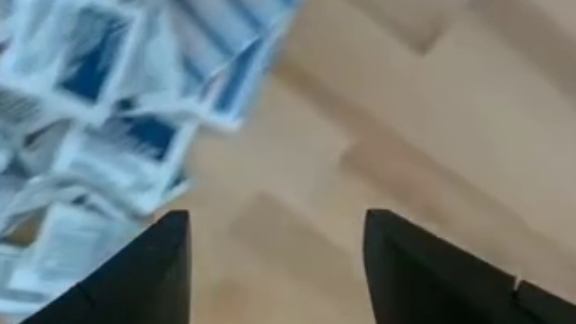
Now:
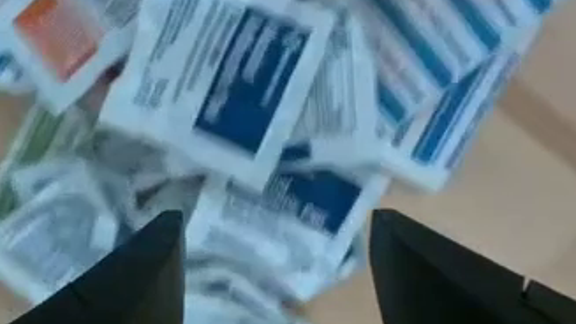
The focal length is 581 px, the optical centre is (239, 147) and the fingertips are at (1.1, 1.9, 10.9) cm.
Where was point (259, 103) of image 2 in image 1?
[99, 70]
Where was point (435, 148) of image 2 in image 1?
[229, 102]
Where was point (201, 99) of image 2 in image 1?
[59, 68]
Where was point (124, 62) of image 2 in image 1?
[7, 43]
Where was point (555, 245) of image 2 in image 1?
[318, 174]
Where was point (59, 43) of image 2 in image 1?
out of view
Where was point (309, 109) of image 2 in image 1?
[135, 74]
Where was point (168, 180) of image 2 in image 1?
[47, 127]
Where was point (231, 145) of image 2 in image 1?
[84, 99]
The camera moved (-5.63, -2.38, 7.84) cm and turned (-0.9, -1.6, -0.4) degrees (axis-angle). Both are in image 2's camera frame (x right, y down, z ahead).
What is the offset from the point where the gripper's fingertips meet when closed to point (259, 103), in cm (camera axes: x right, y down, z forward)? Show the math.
Match in image 1: (99, 70)
Lens distortion: small
Corrected for the turn = (99, 70) rotated by (0.9, 1.6, 0.4) degrees = (116, 60)
Disparity in x = 116 - 259 = -143 px
Pixels from centre = 116 - 239 = -123 px
Depth = (focal length × move right - pixels from centre × move ahead) / disparity = (581 × (-5.63) - (-123) × 7.84) / (-143) = (-3271.03 - (-964.32)) / (-143) = -2306.71 / (-143) = 16.1 cm
Right of the camera = (x - centre x) × depth / focal length = (259 - 239) × 16.1 / 581 = 0.6 cm
Down from the camera = (y - centre y) × depth / focal length = (103 - 147) × 16.1 / 581 = -1.2 cm
From the fingertips = (right, down, depth) - fingertips = (0.6, -1.2, 16.1) - (1.1, 1.9, 10.9) = (-0.5, -3.1, 5.2) cm
Between the fingers? no
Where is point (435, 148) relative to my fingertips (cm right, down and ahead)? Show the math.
Match in image 1: (229, 102)
Lens distortion: small
Corrected for the turn = (229, 102) rotated by (0.9, 1.6, 0.4) degrees = (246, 93)
Disparity in x = 246 - 435 = -189 px
Pixels from centre = 246 - 239 = 7 px
Depth = (focal length × move right - pixels from centre × move ahead) / disparity = (581 × (-5.63) - 7 × 7.84) / (-189) = (-3271.03 - 54.88) / (-189) = -3325.91 / (-189) = 17.6 cm
Right of the camera = (x - centre x) × depth / focal length = (435 - 239) × 17.6 / 581 = 5.9 cm
Down from the camera = (y - centre y) × depth / focal length = (148 - 147) × 17.6 / 581 = 0.0 cm
From the fingertips = (right, down, depth) - fingertips = (5.9, 0.0, 17.6) - (1.1, 1.9, 10.9) = (4.8, -1.9, 6.7) cm
Between the fingers? no
